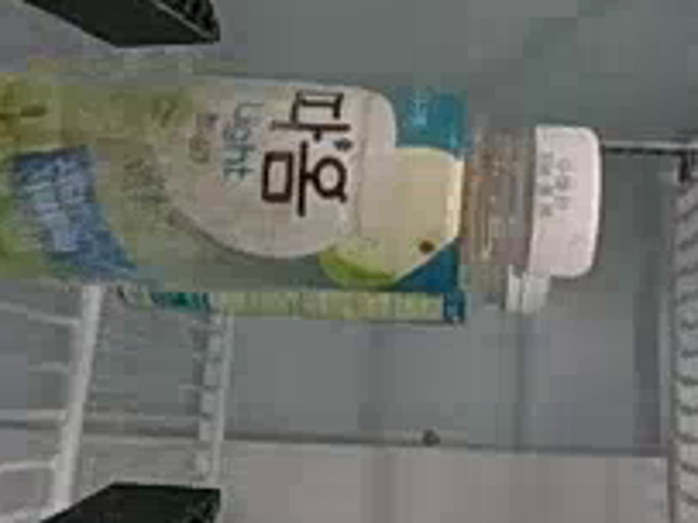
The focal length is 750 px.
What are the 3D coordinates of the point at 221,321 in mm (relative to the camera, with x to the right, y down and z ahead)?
(-73, 36, 471)

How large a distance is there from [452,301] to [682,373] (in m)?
0.208

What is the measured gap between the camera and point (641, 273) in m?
0.467

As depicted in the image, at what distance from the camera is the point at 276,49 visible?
0.383 m

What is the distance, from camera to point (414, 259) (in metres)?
0.179

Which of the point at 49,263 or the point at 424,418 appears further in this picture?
the point at 424,418

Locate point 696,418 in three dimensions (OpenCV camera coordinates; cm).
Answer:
(20.5, 9.3, 41.3)

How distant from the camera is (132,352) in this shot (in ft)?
1.555

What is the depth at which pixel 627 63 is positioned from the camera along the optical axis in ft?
1.141

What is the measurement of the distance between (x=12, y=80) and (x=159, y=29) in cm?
4.2

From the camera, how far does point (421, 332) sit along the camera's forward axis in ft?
1.580

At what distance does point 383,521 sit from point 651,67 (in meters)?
0.297

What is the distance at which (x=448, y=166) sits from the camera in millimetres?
175

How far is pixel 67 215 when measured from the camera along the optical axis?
18.8 centimetres

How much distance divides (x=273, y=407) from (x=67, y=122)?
0.324 meters

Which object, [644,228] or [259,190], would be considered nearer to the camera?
[259,190]

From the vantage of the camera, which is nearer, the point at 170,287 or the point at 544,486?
the point at 170,287

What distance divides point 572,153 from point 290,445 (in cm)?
33.0

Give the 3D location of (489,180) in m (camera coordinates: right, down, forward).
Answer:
(0.034, -0.020, 0.179)

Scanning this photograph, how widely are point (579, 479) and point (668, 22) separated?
0.267m

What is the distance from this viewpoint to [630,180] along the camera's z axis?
0.471m
